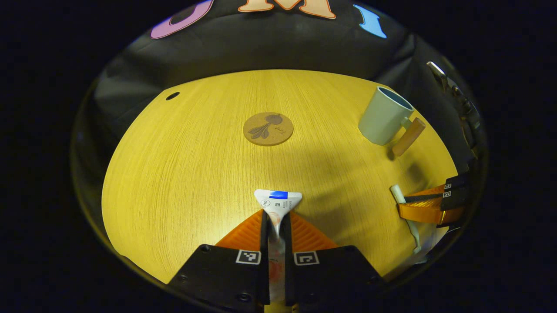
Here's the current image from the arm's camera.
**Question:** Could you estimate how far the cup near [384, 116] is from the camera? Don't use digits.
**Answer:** Sixteen centimetres.

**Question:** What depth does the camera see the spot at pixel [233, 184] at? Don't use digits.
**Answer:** Sixteen centimetres.

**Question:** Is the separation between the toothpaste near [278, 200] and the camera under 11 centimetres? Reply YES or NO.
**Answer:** NO.

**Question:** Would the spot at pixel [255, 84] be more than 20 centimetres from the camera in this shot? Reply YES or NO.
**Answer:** YES.

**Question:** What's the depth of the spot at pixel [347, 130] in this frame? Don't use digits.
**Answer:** Twenty-two centimetres.

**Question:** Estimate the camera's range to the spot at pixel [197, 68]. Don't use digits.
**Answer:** Thirty-four centimetres.

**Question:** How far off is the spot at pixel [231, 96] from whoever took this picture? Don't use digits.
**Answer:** Twenty-nine centimetres.

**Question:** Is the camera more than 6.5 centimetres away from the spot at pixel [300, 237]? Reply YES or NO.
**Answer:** YES.

